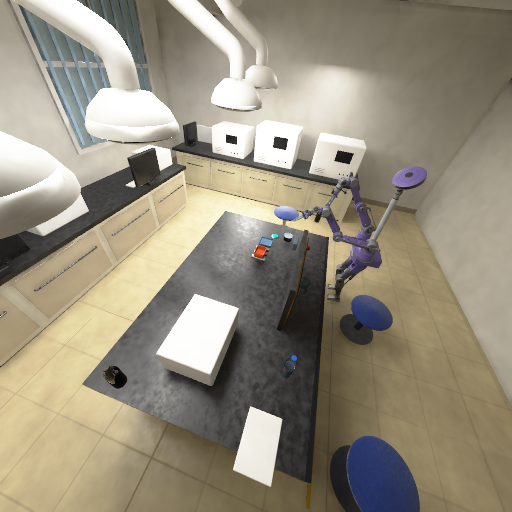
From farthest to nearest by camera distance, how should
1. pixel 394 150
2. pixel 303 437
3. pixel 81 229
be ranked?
pixel 394 150
pixel 81 229
pixel 303 437

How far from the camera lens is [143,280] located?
283.7 centimetres

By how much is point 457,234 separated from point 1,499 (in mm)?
5893

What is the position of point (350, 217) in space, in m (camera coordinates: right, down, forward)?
(2.094, -0.853, 4.639)

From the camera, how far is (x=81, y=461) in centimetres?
157.6

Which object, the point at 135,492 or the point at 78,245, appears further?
the point at 78,245

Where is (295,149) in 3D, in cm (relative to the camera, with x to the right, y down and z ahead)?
(73.6, -198.5, 390.1)

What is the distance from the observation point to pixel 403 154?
4383 mm

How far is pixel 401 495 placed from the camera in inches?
50.85

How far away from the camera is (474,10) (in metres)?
3.055

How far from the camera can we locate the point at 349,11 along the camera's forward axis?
339.6 centimetres

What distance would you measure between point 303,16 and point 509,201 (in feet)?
14.130

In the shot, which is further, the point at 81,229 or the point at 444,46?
the point at 444,46

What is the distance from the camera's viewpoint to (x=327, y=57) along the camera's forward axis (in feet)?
12.475

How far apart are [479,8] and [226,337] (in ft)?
18.399

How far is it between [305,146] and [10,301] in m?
5.323

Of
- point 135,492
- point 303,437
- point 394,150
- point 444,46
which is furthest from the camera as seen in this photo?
point 394,150

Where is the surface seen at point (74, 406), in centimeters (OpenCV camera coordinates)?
(-156.5, 129.7, 180.5)

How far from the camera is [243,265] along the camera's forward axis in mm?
2095

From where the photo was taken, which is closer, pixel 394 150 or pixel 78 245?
pixel 78 245

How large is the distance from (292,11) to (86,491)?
6462 mm

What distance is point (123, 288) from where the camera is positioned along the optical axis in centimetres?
271.3

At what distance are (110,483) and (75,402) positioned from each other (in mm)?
710
